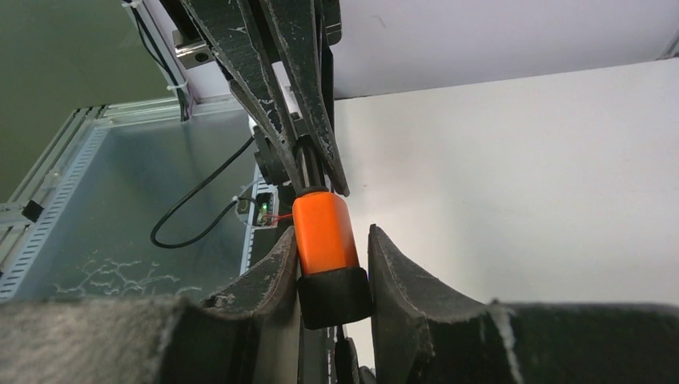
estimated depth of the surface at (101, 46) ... 44 inches
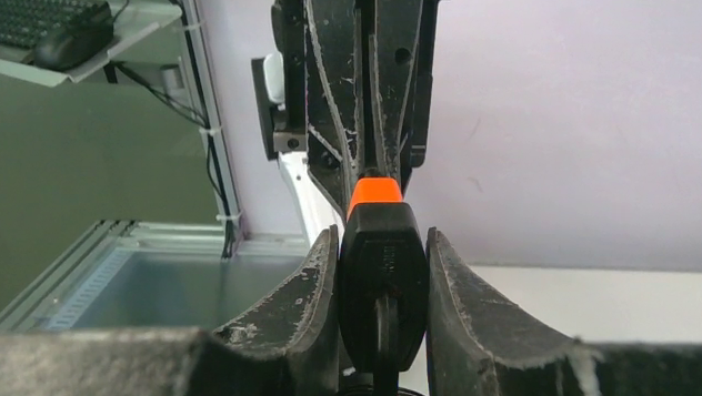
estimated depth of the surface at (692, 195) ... 28 inches
